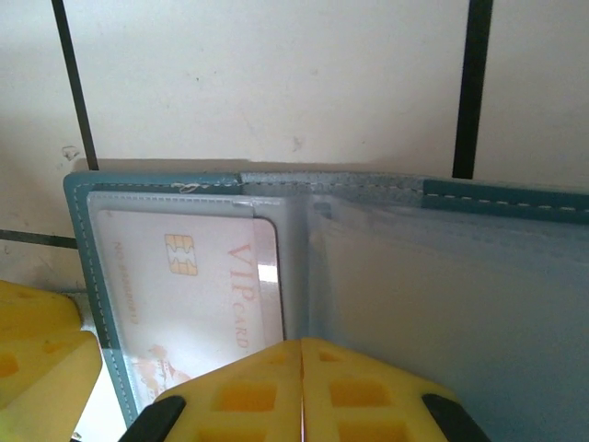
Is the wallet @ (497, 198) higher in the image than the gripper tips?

yes

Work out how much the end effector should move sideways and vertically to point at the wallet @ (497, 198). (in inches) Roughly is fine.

right 2; up 2

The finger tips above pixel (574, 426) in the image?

yes

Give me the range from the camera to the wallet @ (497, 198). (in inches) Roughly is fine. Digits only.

3

